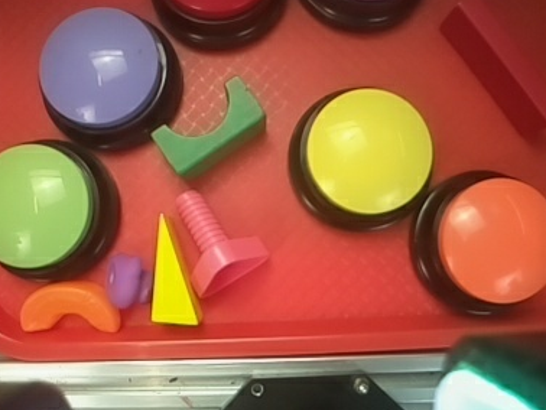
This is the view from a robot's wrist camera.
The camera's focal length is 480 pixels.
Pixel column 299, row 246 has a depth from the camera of 29.7 cm.
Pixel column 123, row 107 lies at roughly 27.8 cm from the camera.
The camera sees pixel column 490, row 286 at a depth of 26.3 cm.
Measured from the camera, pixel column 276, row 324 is 29.2 cm away.
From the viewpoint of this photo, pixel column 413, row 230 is 29.3 cm away.
